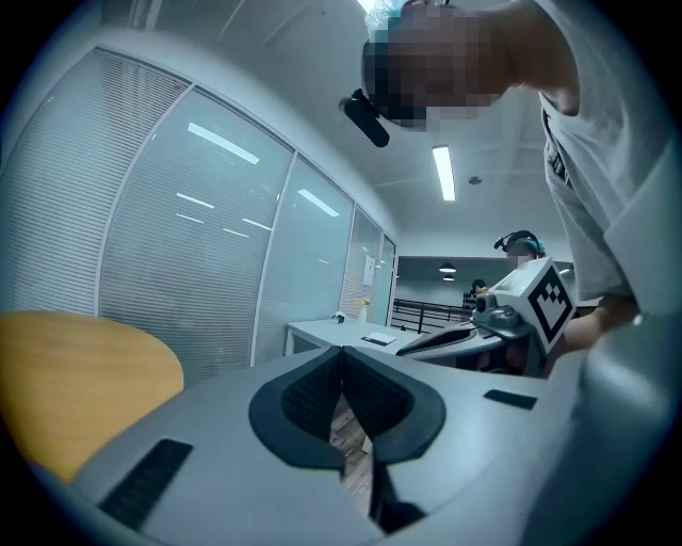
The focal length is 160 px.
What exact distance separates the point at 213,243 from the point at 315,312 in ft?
3.920

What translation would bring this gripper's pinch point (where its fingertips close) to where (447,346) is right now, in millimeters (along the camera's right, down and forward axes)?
(109, 29, 40)

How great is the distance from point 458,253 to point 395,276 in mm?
1573

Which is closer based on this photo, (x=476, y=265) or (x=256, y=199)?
(x=256, y=199)

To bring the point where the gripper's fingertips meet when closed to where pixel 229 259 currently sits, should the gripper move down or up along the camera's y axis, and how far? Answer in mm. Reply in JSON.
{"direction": "up", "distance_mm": 138}

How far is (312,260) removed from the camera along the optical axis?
164.9 cm

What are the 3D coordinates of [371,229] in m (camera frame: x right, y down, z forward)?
(0.520, -0.716, 2.674)

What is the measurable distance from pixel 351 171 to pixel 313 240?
4.246 ft

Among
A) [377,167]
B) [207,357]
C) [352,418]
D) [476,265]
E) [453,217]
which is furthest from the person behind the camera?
[476,265]

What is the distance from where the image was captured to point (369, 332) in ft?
4.951

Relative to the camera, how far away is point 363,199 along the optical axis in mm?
2425

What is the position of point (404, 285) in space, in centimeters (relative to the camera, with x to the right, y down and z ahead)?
(223.8, 48.0, 544.7)

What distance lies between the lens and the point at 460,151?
2.045 m

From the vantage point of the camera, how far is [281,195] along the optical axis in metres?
1.286

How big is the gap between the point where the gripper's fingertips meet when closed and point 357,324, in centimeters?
175.3

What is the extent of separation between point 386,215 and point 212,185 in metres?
3.018

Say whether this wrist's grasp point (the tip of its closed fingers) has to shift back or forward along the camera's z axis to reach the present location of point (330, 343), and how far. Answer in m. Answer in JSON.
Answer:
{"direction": "forward", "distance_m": 0.974}

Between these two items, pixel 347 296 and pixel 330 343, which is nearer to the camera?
pixel 330 343

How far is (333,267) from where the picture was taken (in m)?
1.917

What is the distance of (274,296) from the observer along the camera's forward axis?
131.9 centimetres

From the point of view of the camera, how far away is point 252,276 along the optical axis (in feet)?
3.785

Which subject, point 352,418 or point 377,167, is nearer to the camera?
point 352,418

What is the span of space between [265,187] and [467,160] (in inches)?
133.24

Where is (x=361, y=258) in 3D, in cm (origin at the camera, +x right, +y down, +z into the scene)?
(32.1, -20.2, 245.5)

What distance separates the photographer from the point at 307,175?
148.5 cm

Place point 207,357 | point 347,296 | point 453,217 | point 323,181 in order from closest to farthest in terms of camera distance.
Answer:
point 207,357 → point 323,181 → point 347,296 → point 453,217

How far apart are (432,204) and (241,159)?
3.974 meters
